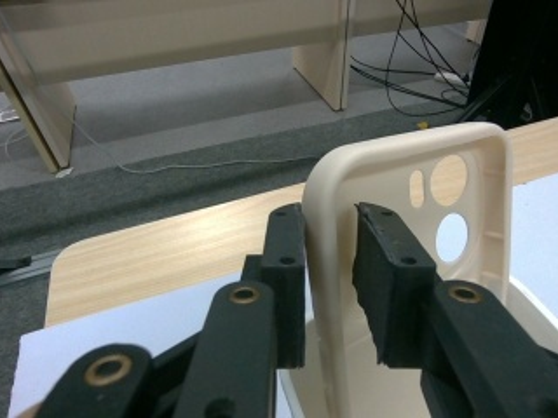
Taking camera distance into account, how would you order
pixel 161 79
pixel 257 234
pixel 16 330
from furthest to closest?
pixel 161 79 > pixel 16 330 > pixel 257 234

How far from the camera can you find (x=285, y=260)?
81mm

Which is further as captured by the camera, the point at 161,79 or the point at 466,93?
the point at 161,79

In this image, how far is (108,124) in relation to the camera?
174.9 centimetres

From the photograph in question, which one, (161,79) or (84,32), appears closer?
(84,32)

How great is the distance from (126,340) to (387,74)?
77.69 inches

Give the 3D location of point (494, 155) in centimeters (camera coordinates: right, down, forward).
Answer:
(9.5, -2.3, 16.1)

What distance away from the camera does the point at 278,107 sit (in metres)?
1.798

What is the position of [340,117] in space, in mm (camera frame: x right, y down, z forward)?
(282, -414, 1701)

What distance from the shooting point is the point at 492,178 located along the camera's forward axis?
0.165 meters

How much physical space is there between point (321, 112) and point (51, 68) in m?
1.056

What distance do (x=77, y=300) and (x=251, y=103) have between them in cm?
164.5

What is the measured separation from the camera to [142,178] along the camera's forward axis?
1450mm

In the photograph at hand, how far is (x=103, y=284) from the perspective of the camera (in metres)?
0.296

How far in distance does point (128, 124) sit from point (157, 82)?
1.357 ft

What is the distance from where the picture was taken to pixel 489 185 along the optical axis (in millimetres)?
167

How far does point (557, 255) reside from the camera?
0.868 ft
